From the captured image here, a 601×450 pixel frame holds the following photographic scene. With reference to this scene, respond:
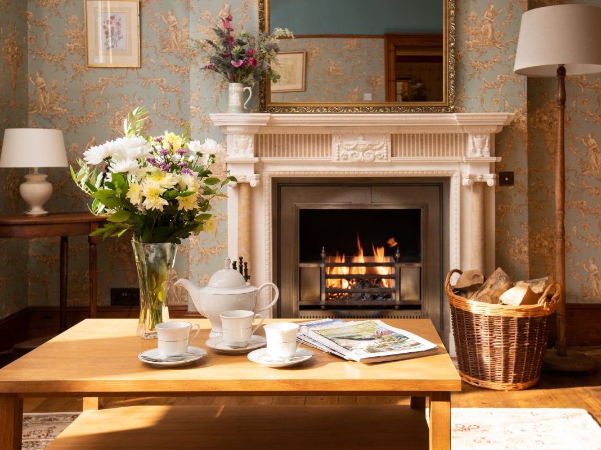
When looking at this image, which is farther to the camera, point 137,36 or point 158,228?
point 137,36

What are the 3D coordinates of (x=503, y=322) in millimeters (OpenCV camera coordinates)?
(907, 438, 2840)

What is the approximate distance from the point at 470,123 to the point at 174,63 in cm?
179

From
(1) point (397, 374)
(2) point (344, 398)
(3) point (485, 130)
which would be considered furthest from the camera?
(3) point (485, 130)

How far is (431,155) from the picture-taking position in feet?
11.6

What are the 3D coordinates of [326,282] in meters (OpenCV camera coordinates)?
(0.15, 0.34, 3.75)

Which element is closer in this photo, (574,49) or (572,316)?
(574,49)

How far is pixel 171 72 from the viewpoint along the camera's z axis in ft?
12.7

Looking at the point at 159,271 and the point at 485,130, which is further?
the point at 485,130

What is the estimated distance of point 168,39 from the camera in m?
3.86

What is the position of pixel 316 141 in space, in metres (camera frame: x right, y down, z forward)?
(0.09, -0.46, 3.53)

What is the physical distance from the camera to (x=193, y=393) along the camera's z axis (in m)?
1.44

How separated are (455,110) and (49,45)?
2.44m

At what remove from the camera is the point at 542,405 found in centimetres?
275

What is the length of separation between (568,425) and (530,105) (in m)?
1.98

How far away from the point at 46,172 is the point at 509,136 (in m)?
2.73

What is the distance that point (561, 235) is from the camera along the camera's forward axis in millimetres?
3205

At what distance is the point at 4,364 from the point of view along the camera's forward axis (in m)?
3.33

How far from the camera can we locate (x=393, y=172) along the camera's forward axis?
3.52m

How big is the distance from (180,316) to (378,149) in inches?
60.9

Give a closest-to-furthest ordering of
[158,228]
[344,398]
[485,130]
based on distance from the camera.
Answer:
[158,228]
[344,398]
[485,130]

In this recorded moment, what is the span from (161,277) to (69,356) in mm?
307

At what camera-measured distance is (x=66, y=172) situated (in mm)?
3899
